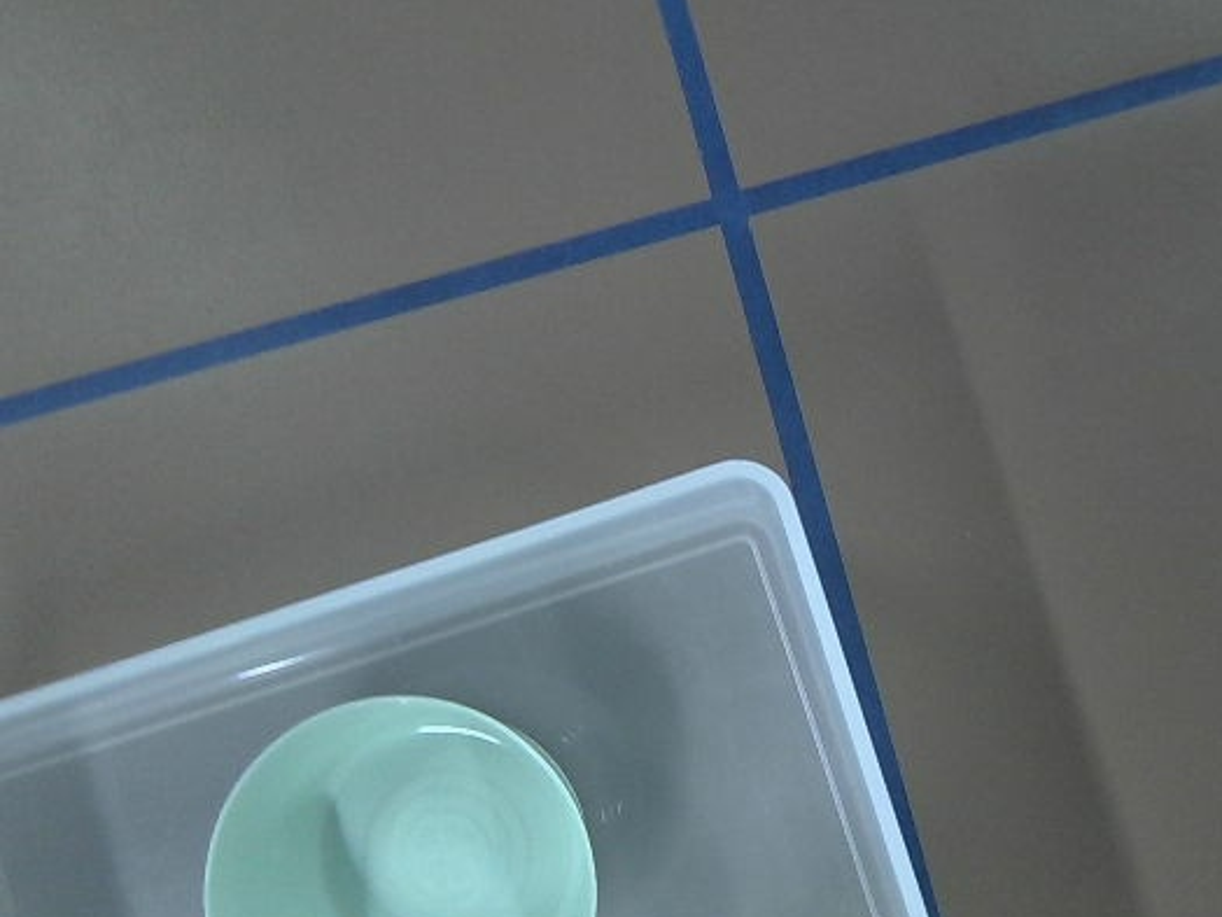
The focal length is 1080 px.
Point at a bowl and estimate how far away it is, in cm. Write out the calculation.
Location: (399, 878)
Endpoints: (206, 878), (595, 878)
Span in pixels = 595 − 206 = 389 px
Actual span ≈ 12.3 cm
Distance = focal length × actual span / span in pixels = 1080 × 12.3 / 389 = 34.1 cm
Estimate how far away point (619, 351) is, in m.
0.375
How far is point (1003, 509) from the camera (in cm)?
36.7
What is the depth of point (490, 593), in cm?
37.2
